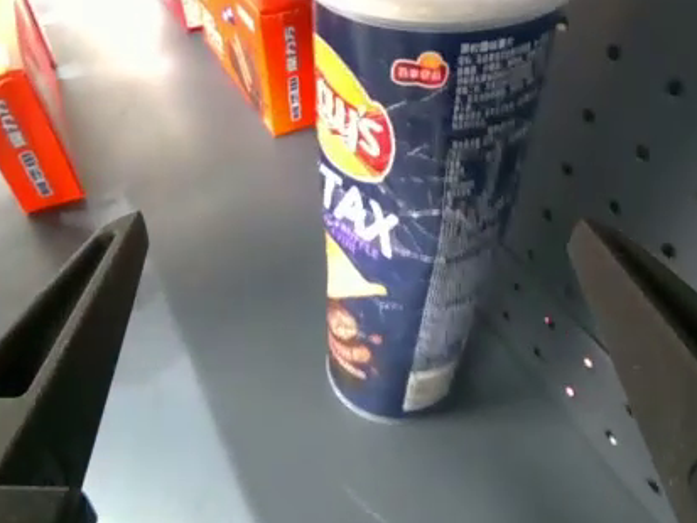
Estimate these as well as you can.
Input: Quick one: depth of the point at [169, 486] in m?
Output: 0.263
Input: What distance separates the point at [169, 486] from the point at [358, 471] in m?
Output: 0.091
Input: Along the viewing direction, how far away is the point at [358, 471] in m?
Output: 0.272
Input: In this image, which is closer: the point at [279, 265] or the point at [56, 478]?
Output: point at [56, 478]
